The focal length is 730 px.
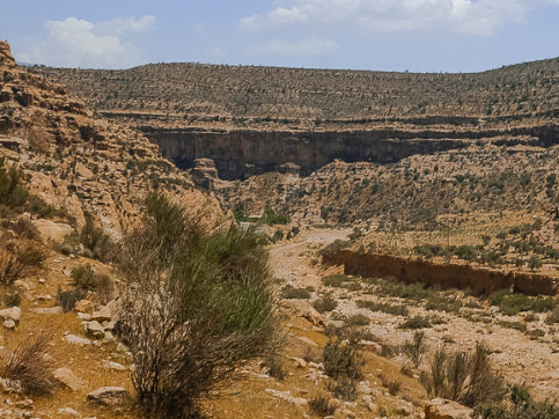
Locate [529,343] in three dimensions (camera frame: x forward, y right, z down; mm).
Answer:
(27559, 9882, 5360)

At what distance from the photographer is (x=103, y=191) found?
41146 mm

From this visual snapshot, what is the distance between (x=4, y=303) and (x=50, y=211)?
16070 millimetres

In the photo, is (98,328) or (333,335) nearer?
(98,328)

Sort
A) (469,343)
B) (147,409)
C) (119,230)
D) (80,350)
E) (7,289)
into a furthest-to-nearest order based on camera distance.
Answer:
(119,230) → (469,343) → (7,289) → (80,350) → (147,409)

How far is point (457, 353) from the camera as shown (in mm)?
19392

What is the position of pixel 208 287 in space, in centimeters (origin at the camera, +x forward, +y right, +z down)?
(1104, -92, 112)

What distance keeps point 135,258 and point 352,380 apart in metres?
5.60

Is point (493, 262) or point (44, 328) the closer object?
point (44, 328)

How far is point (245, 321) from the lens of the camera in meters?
11.0

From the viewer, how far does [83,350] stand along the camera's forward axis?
1359cm

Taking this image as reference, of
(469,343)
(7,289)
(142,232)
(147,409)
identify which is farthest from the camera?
(469,343)

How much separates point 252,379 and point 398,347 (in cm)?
1186

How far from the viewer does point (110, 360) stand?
44.4ft

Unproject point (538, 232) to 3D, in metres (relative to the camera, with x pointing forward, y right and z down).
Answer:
(45.61, 17.04, 1.54)

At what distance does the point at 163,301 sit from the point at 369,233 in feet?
177

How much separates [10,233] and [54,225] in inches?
192

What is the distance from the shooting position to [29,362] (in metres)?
10.5

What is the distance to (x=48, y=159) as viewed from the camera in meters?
41.4

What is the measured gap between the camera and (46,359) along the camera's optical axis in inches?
429

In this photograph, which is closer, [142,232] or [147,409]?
[147,409]

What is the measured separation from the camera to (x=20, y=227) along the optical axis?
74.9ft

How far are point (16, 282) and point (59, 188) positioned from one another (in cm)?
1972
